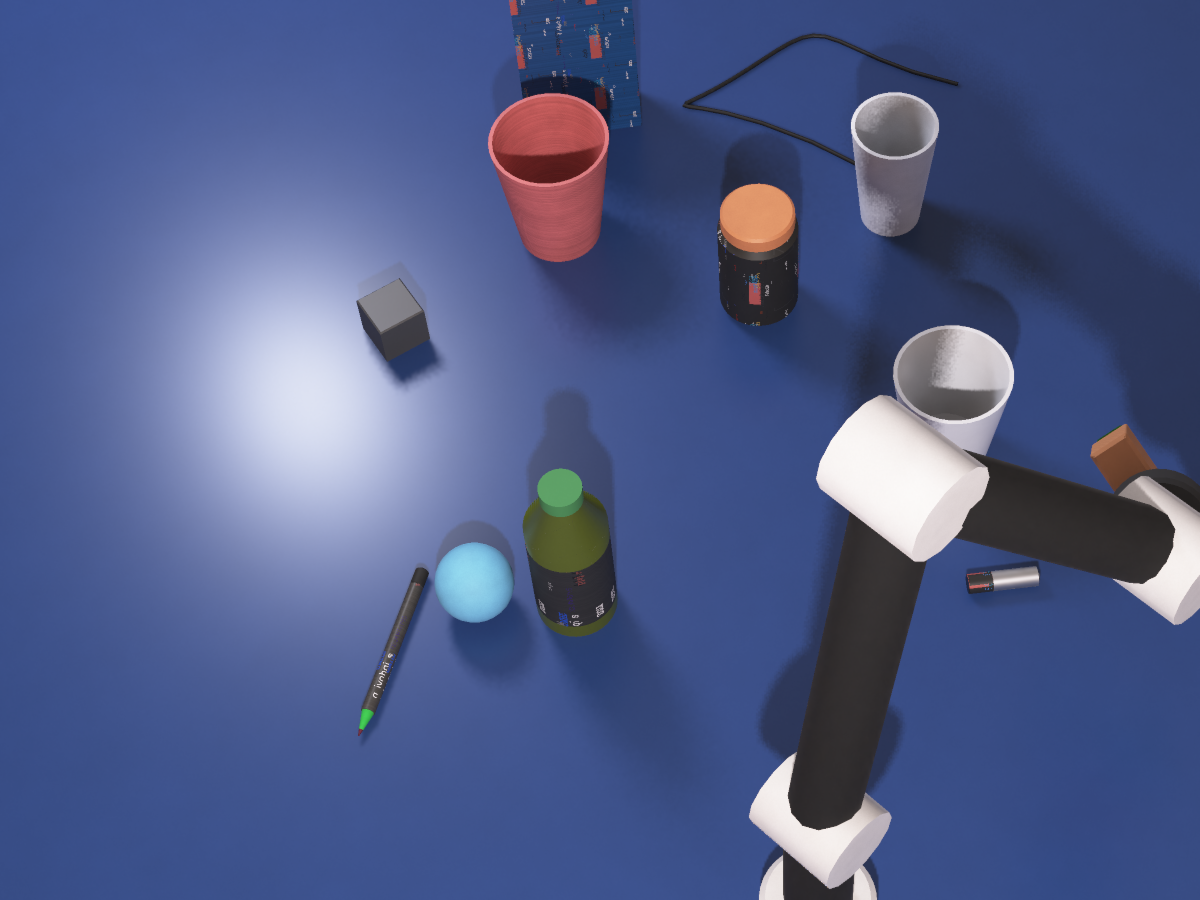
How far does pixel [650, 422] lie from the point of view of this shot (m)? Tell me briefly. Roughly 1.80 m.
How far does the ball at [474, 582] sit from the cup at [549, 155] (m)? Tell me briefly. Approximately 0.39 m.
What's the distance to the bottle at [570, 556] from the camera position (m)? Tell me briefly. I'd say 1.61 m.
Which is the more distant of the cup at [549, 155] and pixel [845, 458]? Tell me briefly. The cup at [549, 155] lies farther out.
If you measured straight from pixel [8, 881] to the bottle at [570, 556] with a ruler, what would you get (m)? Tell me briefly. Roughly 0.44 m in a straight line.
